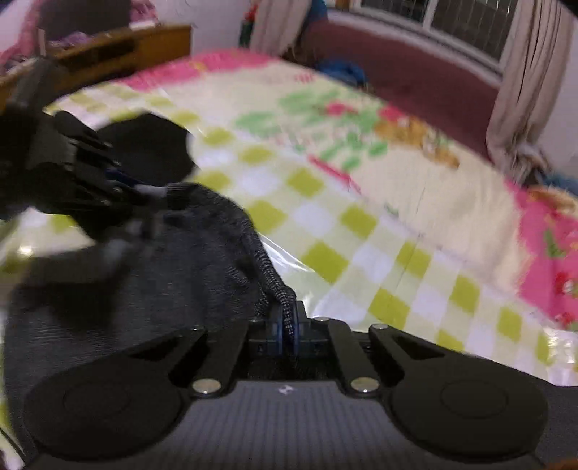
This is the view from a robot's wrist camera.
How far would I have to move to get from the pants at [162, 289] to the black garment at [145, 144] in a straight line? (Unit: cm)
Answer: The black garment at [145, 144] lies at a distance from the pants at [162, 289] of about 23.4 cm.
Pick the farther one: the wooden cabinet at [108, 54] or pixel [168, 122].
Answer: Of the wooden cabinet at [108, 54] and pixel [168, 122], the one sitting further away is the wooden cabinet at [108, 54].
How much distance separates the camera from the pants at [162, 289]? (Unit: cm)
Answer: Relative to the camera, the pants at [162, 289] sit at a depth of 25.6 cm.
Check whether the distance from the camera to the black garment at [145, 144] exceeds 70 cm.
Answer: no
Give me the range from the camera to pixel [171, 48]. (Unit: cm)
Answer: The range from the camera to pixel [171, 48] is 105.9 cm.
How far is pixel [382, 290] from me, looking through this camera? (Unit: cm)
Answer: Pixel [382, 290] is at a depth of 33.5 cm.
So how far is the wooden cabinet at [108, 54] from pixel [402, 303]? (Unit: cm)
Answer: Measured point to point, the wooden cabinet at [108, 54] and pixel [402, 303] are 153.3 cm apart.
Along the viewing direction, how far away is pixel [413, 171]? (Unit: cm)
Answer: The camera depth at pixel [413, 171] is 53.3 cm.
